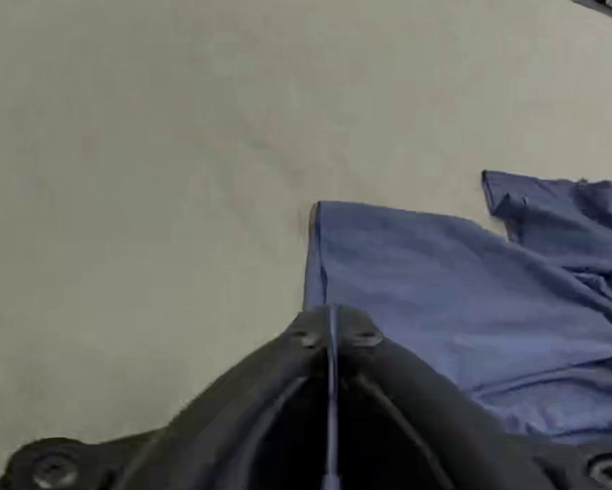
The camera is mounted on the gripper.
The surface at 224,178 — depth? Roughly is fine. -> 34 cm
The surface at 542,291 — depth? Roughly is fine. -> 34 cm
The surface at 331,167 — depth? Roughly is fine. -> 37 cm
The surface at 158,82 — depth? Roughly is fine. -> 37 cm
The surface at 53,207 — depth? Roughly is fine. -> 28 cm
